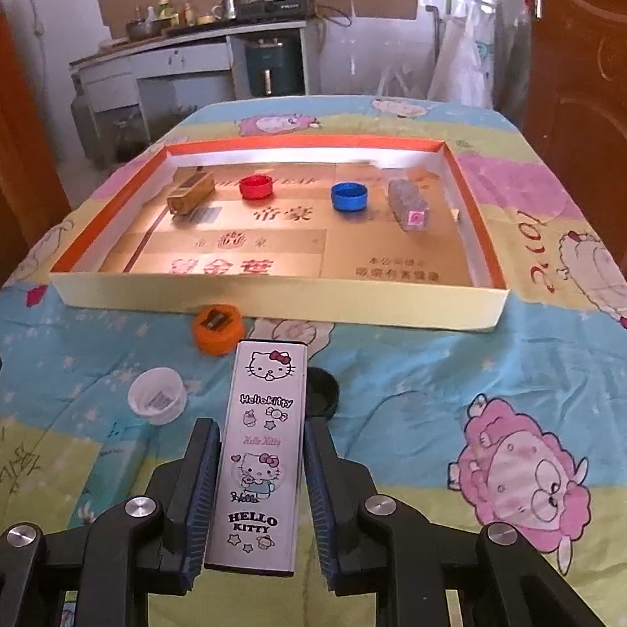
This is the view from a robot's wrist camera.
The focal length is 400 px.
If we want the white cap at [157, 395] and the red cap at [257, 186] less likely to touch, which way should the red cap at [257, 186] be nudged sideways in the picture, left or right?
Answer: right
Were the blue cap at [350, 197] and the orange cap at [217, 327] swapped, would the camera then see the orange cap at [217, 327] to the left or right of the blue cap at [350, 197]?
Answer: right
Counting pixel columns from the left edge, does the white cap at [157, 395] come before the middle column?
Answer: yes
